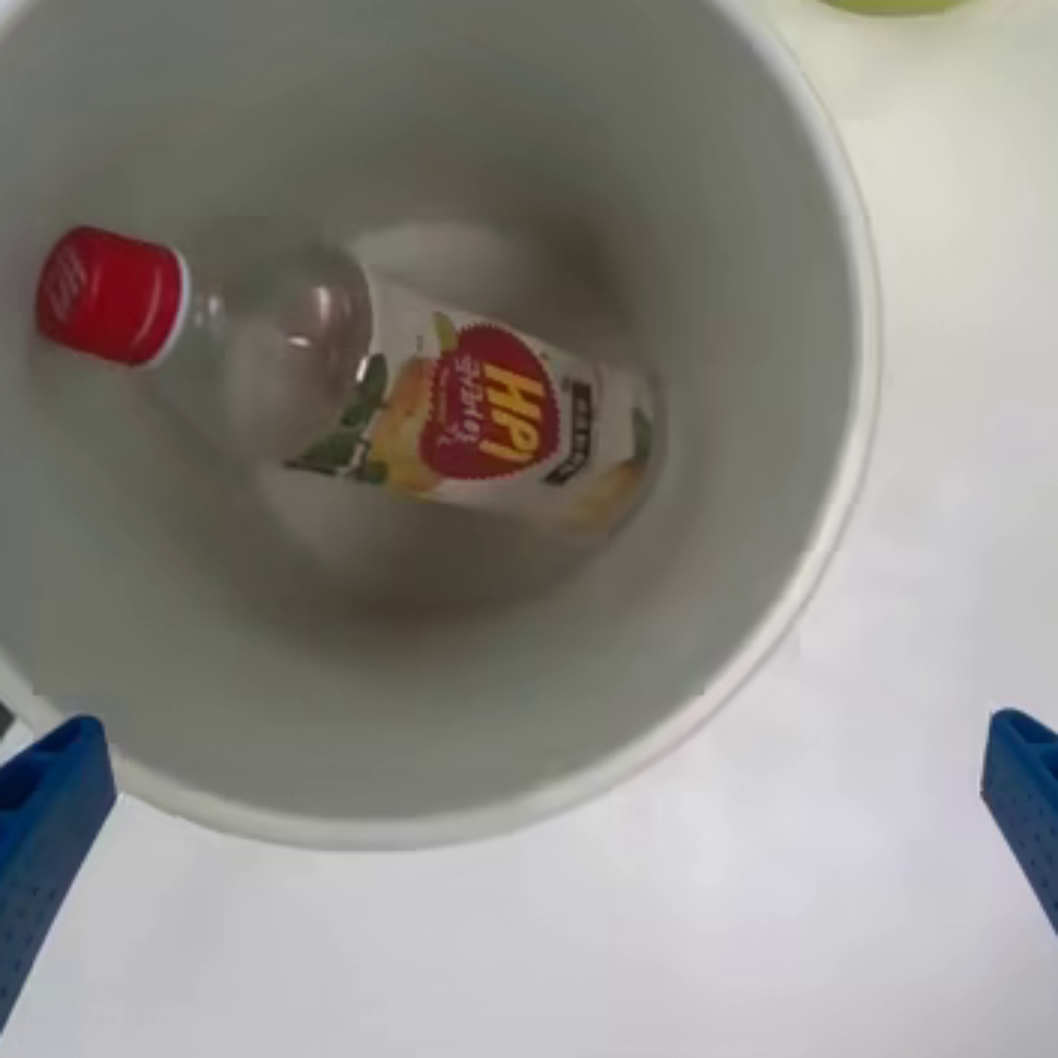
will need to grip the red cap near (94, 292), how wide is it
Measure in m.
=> Somewhere near 0.034 m.
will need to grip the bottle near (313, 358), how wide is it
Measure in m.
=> Somewhere near 0.058 m.
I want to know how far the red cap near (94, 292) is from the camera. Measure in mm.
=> Roughly 285 mm from the viewpoint.
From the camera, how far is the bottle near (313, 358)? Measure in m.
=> It's roughly 0.314 m from the lens.
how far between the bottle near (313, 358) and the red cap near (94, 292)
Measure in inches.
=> approx 2.3 in
